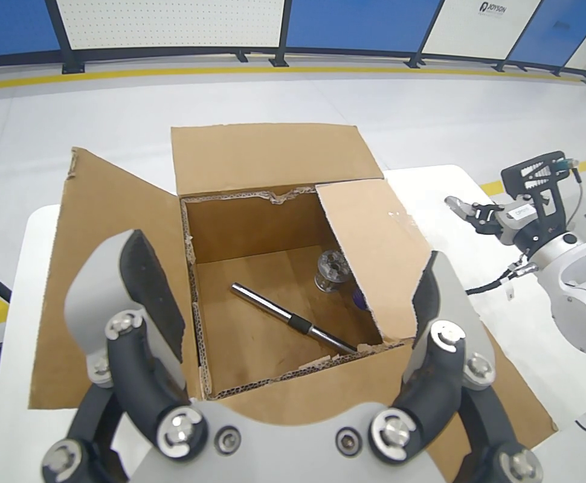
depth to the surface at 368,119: 202.5 cm
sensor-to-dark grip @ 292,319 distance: 43.3 cm
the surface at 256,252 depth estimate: 50.0 cm
